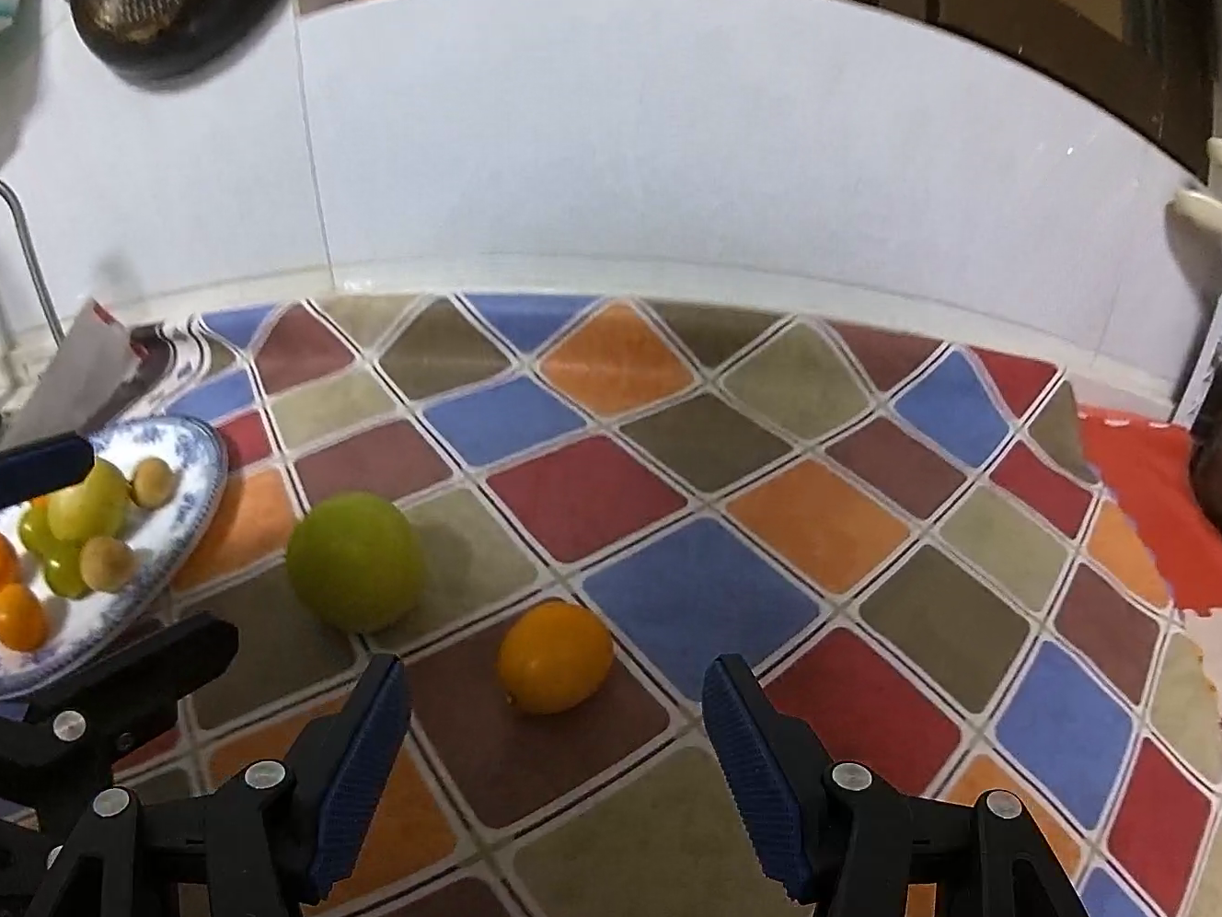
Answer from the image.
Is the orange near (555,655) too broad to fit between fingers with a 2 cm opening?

yes

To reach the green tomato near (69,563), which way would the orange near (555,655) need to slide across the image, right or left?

left

